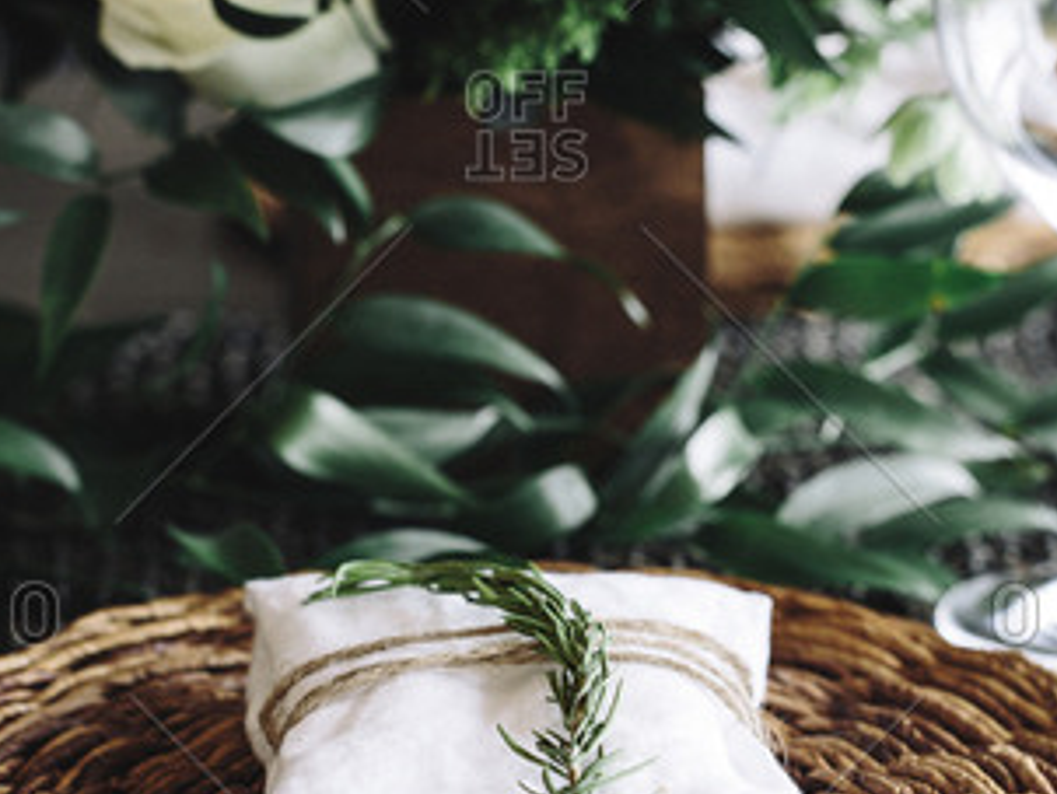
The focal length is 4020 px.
Question: From the camera's point of view, how much farther is the point at (666,452) than the point at (131,739)?
(1) 27.0 cm (2) 11.9 cm (3) 17.9 cm
Answer: 3

Question: From the camera's point of view, how much farther is the terracotta vase near (572,204) than the rosemary sprig near (568,690)?
(1) 31.0 cm (2) 18.9 cm
Answer: 1

Question: From the camera's point of view, how much farther is the point at (603,117) than the point at (603,785)?
(1) 117.9 cm (2) 61.9 cm (3) 32.5 cm (4) 17.0 cm
Answer: 3

Question: How far off is the rosemary sprig near (568,690) from the terracotta vase near (572,204)?
(1) 102.4 cm (2) 33.8 cm (3) 58.8 cm
Answer: 2

Question: Straight-line distance, the point at (131,739) to the point at (666,452)?
(1) 11.6 cm (2) 16.5 cm (3) 23.5 cm
Answer: 3

Question: Tell me the distance between the point at (603,117) and the point at (603,785).
(1) 110.2 cm (2) 63.9 cm (3) 37.1 cm
Answer: 3

